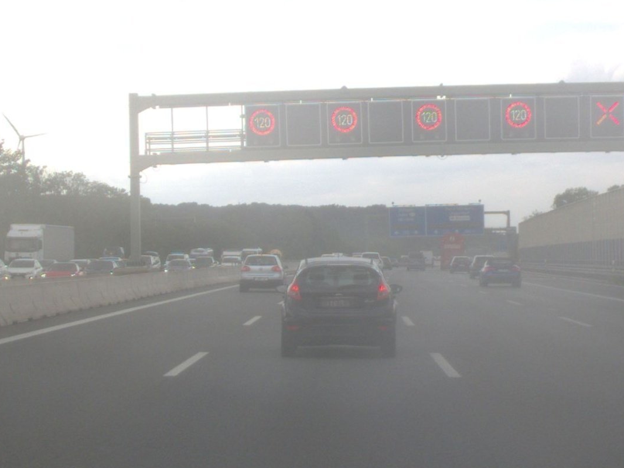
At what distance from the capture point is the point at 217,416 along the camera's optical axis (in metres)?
18.7

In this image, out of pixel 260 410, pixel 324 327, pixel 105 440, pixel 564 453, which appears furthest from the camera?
pixel 324 327

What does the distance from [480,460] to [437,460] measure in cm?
33

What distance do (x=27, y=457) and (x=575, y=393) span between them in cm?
848

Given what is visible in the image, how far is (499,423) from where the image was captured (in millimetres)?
18038

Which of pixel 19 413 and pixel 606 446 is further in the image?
pixel 19 413

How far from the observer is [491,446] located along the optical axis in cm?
1588

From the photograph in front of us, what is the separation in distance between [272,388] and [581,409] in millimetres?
4223

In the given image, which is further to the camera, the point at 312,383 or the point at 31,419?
the point at 312,383

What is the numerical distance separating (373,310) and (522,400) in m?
6.59

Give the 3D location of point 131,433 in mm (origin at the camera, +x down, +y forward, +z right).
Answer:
(1665, 16868, -1513)

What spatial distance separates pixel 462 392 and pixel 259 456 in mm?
7481

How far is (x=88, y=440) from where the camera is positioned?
16202mm

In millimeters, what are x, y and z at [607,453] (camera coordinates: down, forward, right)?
(1674, 15327, 2268)

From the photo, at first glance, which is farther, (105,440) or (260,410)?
(260,410)

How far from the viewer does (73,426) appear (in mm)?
17533

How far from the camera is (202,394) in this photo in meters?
21.4

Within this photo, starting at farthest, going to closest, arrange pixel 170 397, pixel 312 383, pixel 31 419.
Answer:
1. pixel 312 383
2. pixel 170 397
3. pixel 31 419

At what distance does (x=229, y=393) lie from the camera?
70.6 feet

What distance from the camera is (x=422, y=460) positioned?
14.7 m

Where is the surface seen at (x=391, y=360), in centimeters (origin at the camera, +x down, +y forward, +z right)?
(175, 2791, 111)

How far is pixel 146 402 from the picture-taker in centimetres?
2018

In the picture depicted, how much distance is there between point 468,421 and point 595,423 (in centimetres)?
116
